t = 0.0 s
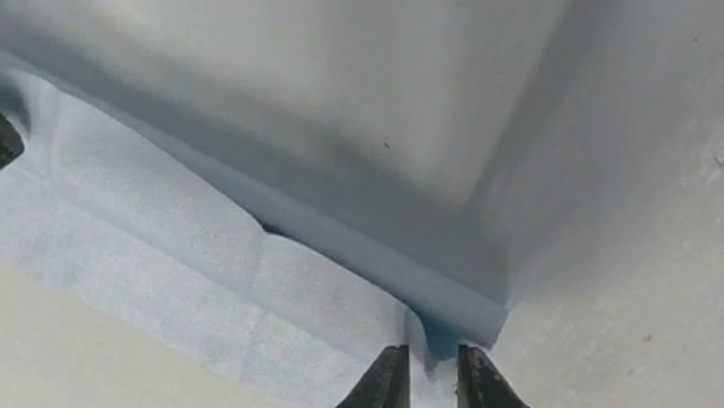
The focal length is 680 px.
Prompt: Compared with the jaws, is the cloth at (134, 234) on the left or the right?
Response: left

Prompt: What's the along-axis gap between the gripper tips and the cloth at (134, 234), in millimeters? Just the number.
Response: 34

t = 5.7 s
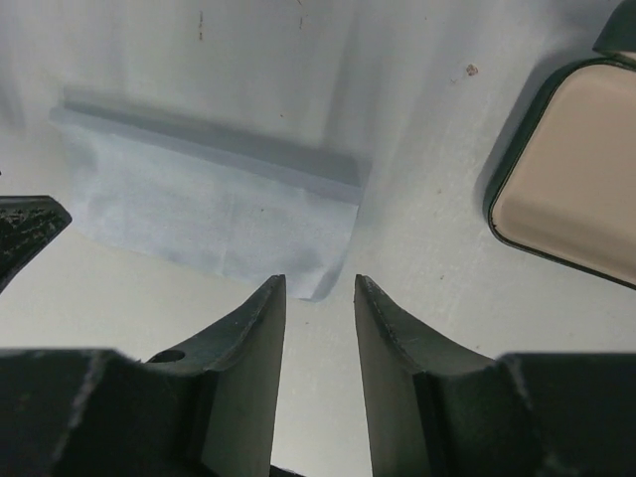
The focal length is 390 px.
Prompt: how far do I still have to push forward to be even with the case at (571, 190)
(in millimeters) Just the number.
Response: 30

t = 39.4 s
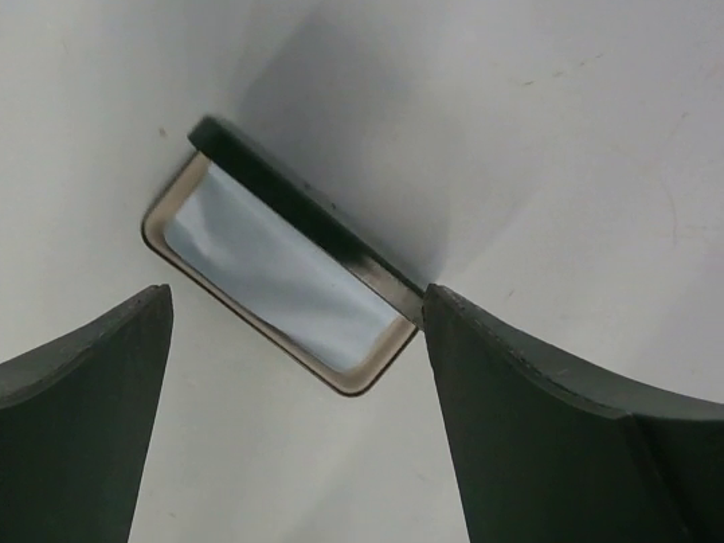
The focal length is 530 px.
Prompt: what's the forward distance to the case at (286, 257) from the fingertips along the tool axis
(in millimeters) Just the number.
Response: 103

